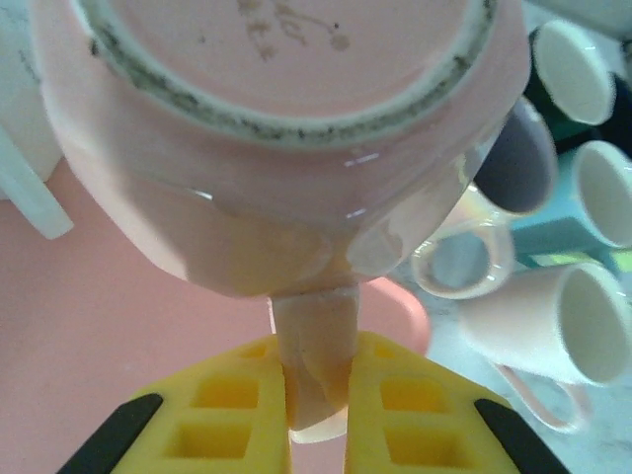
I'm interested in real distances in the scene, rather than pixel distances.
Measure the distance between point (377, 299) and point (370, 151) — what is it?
26.1cm

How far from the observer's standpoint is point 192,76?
5.2 centimetres

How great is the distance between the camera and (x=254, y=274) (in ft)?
0.220

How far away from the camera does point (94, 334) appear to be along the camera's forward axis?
227 mm

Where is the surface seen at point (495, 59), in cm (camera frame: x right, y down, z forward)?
(2.9, -2.8, 6.2)

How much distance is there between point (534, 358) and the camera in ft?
0.862

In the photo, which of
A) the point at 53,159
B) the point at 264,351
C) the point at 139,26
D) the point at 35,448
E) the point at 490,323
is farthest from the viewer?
the point at 490,323

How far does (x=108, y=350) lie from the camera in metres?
0.228

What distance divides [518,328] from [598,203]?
14.6cm

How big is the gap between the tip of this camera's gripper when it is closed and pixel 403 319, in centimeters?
23.1

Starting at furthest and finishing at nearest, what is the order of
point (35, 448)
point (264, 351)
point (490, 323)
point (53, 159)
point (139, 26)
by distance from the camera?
1. point (490, 323)
2. point (53, 159)
3. point (35, 448)
4. point (264, 351)
5. point (139, 26)

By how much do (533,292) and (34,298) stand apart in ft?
1.029

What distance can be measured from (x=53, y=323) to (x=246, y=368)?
202mm

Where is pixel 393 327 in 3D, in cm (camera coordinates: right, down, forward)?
(6.3, 7.3, 30.7)

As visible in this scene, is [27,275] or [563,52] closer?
[27,275]

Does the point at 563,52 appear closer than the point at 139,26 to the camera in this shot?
No

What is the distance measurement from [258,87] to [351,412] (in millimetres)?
52

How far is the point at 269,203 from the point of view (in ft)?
0.182

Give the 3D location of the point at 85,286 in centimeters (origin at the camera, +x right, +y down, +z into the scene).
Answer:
(-13.7, 3.1, 23.0)

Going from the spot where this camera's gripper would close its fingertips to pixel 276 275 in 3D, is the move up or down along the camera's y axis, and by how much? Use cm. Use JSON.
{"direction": "up", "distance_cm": 2.3}

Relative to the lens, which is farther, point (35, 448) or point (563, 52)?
point (563, 52)

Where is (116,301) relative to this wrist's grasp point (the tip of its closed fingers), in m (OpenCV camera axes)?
(-0.122, 0.011, 0.139)

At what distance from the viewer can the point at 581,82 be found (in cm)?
30.3

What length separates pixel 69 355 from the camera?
0.220 meters

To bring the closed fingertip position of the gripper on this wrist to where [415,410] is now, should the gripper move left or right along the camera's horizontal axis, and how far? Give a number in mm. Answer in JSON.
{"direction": "right", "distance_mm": 18}

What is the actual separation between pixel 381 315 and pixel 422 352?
1.73 inches

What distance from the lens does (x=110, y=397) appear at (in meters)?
0.223
